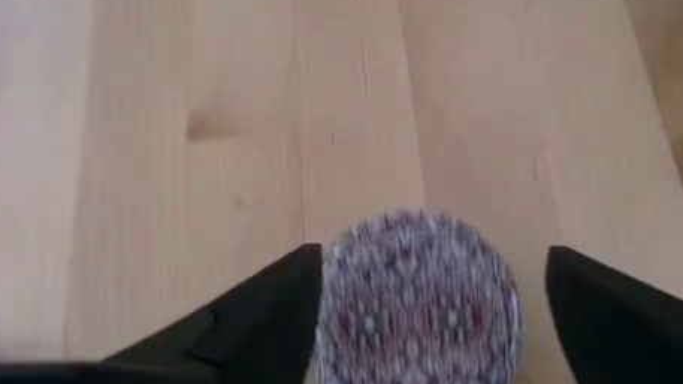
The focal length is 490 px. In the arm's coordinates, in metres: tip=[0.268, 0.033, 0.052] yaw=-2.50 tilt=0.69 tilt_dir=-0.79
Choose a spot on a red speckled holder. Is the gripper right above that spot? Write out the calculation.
Red speckled holder: at (419, 321)
Where the gripper would land: (443, 278)
Error right in the image ~ -0.006 m
Error up in the image ~ -0.010 m
Image right, in the arm's axes = (cos(yaw), sin(yaw)) = (cos(-2.50), sin(-2.50)) = (-0.801, -0.598)
Image up, in the arm's axes = (-sin(yaw), cos(yaw)) = (0.598, -0.801)
Move = error right * image right + error up * image up = -0.006 * (-0.801, -0.598) + (-0.010) * (0.598, -0.801) = (-0.001, 0.012) m
Goal = tip + move = (0.268, 0.033) + (-0.001, 0.012) = (0.267, 0.045) m
Length of the move = sqrt((-0.001)**2 + 0.012**2) = 0.012 m
Lined up (within 0.02 m)? 0.012 < 0.02, so yes
